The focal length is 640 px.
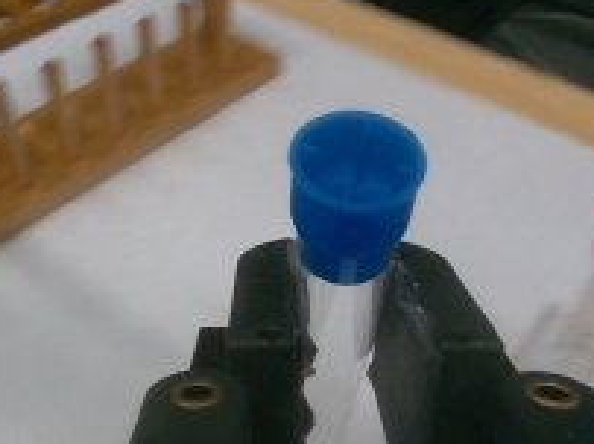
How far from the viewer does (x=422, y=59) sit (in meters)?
0.508

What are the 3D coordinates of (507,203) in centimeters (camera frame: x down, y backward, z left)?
(-1.0, -36.0, -11.7)

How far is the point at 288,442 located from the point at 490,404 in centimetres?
2.4

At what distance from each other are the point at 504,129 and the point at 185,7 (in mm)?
209

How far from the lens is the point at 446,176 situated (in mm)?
374

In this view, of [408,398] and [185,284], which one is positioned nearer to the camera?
[408,398]

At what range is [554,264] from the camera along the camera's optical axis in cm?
32.7

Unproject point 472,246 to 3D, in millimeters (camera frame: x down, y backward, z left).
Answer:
(13, -333, -91)

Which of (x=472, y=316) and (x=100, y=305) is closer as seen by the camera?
(x=472, y=316)

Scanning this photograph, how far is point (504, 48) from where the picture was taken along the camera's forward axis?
5.842 feet

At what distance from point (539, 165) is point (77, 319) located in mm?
276

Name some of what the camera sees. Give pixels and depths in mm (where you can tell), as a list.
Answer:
- blue cap [355,185]: 64 mm
- wooden rack [62,74]

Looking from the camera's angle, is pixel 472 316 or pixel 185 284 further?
pixel 185 284

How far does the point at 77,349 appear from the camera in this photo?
275 mm

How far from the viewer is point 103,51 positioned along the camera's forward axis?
32.6 cm

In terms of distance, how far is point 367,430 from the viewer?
0.833ft

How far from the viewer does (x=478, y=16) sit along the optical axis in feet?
5.573

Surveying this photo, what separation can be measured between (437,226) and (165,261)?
14.4 centimetres
